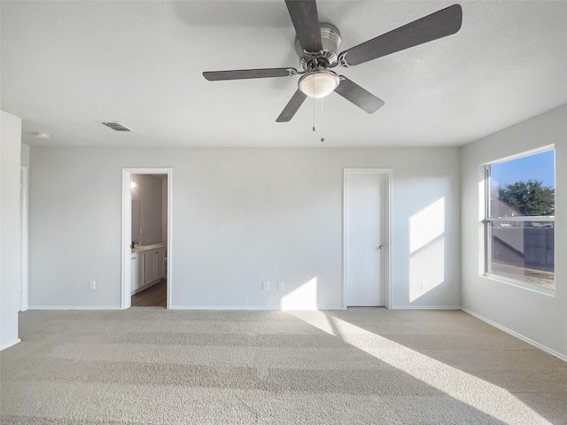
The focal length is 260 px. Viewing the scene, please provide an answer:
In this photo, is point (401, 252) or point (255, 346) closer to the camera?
point (255, 346)

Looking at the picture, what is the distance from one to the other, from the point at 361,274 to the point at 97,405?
3.48 m

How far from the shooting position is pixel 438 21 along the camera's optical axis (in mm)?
1085

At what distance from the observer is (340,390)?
211cm

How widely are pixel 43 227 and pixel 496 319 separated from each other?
6.63m

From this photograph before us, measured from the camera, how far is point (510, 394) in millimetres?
2072

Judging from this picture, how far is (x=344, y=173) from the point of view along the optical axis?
13.3ft

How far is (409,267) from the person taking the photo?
4.03m

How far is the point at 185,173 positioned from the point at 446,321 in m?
4.35

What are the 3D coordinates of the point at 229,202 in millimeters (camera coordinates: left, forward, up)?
(862, 4070, 161)

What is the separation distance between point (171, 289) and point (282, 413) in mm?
2760

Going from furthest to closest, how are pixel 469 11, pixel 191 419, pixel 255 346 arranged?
1. pixel 255 346
2. pixel 191 419
3. pixel 469 11

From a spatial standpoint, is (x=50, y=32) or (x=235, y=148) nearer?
(x=50, y=32)

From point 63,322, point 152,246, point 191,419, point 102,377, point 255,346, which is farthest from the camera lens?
point 152,246

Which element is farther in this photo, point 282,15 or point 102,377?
point 102,377

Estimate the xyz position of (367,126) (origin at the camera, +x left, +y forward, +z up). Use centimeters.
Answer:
(-102, 313, 105)

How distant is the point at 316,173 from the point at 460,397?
3.04 metres

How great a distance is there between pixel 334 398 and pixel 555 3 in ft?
9.31

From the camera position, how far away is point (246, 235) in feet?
13.3

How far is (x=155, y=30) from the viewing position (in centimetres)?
154

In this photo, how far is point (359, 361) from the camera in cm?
252

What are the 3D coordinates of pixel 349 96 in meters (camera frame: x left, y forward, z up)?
(-0.46, 1.79, 0.81)

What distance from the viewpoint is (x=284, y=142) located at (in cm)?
380
